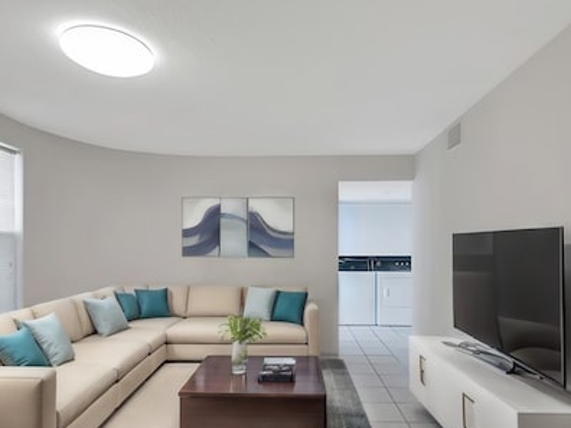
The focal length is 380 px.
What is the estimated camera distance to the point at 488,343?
7.71ft

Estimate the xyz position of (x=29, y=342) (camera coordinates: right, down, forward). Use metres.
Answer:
(-1.73, 0.87, 2.50)

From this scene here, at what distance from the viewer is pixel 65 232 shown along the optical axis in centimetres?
448

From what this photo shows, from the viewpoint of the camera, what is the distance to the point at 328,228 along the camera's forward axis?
4888mm

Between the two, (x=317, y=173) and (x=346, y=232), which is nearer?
(x=317, y=173)

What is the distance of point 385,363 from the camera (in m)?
4.21

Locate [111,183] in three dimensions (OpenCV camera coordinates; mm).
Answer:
(-2229, -373, 4865)

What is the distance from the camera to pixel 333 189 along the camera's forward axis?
492 centimetres

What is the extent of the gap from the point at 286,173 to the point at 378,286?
2.76 meters

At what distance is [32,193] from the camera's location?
4060mm

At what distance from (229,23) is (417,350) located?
255 cm

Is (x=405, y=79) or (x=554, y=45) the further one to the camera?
(x=405, y=79)

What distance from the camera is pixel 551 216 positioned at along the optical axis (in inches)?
82.8

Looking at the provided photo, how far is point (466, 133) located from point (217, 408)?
2.89m

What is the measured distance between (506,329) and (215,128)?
296 centimetres

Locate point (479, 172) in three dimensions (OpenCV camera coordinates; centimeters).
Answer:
(151, -32, 296)

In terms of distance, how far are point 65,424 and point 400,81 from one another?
9.91ft

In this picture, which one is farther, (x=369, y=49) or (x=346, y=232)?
(x=346, y=232)

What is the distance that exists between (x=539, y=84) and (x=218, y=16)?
1.84m

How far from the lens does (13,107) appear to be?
3295 millimetres

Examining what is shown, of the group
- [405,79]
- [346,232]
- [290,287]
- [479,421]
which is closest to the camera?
[479,421]

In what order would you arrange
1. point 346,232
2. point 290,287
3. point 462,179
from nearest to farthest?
point 462,179, point 290,287, point 346,232

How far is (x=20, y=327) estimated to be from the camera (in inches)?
104
